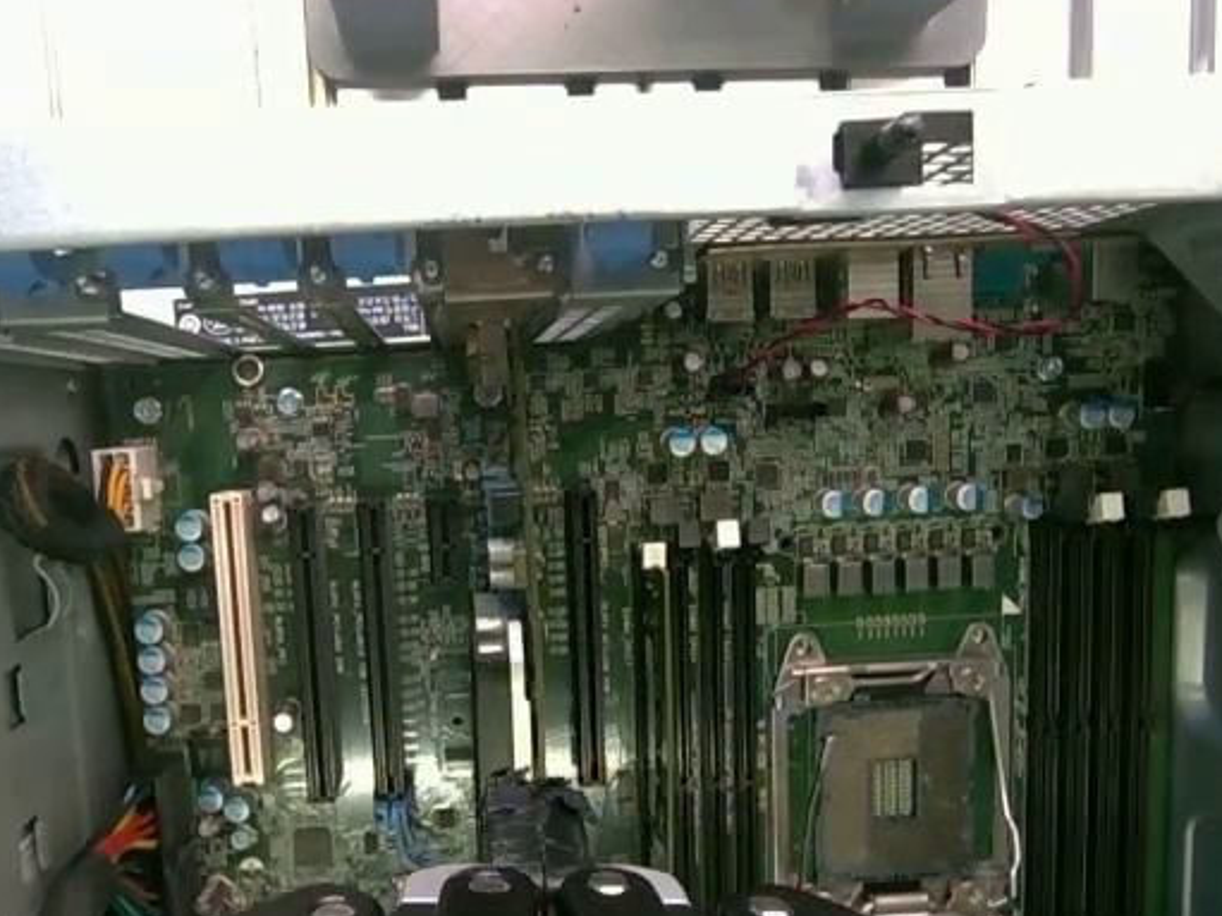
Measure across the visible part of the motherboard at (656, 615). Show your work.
True size ≈ 31.4 cm
Edges: (137, 615), (1163, 615)
Size in the image = 1163 − 137 = 1026 px
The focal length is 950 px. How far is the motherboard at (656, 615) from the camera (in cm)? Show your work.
Distance = focal length × true size ÷ size in the image = 950 × 31.4 ÷ 1026 = 29.1 cm
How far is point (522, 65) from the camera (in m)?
0.28
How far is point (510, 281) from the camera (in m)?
0.17
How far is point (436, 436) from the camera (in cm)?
28.0
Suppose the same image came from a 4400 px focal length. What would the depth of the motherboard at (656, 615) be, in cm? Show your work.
Distance = focal length × true size ÷ size in the image = 4400 × 31.4 ÷ 1026 = 134.7 cm
